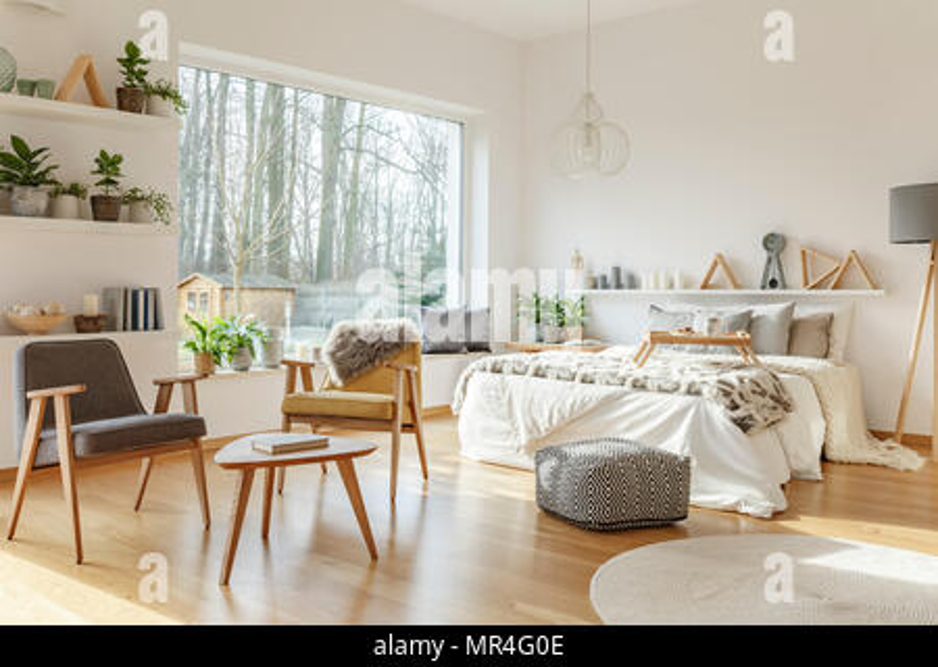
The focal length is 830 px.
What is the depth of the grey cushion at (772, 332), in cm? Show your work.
Endpoints: (772, 303), (772, 354)
Actual size ≈ 33.4 cm
Apparent size = 354 - 303 = 51 px
Depth = focal length × actual size / apparent size = 830 × 33.4 / 51 = 543.6 cm
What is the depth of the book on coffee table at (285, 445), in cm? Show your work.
Endpoints: (251, 445), (329, 441)
Actual size ≈ 28.5 cm
Apparent size = √((329 - 251)² + (445 - 441)²) = 78 px
Depth = focal length × actual size / apparent size = 830 × 28.5 / 78 = 303.3 cm
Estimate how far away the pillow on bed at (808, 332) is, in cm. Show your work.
Endpoints: (789, 334), (831, 334)
Actual size ≈ 27.1 cm
Apparent size = 831 - 789 = 42 px
Depth = focal length × actual size / apparent size = 830 × 27.1 / 42 = 535.5 cm
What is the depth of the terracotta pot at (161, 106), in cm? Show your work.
Endpoints: (146, 107), (174, 107)
Actual size ≈ 15.8 cm
Apparent size = 174 - 146 = 28 px
Depth = focal length × actual size / apparent size = 830 × 15.8 / 28 = 468.4 cm
